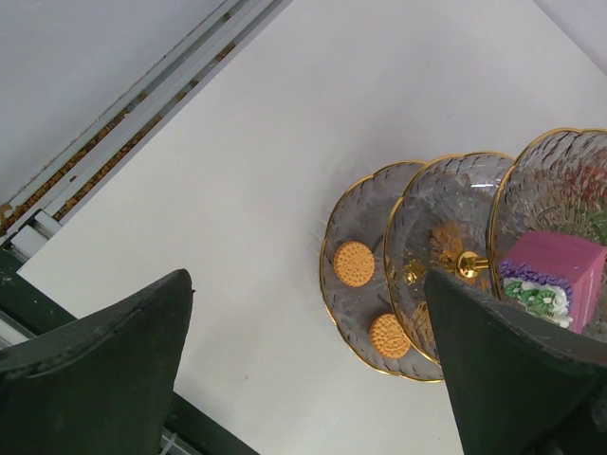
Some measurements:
* **depth reading for pixel (551, 191):** 24.0 cm
* **depth to pixel (504, 419):** 8.9 cm
* **nearest pick (pixel (544, 248), pixel (152, 117)):** pixel (544, 248)
* **pixel (152, 117)–pixel (544, 248) distance:** 40.5 cm
* **line length pixel (214, 62) to pixel (504, 419):** 47.9 cm
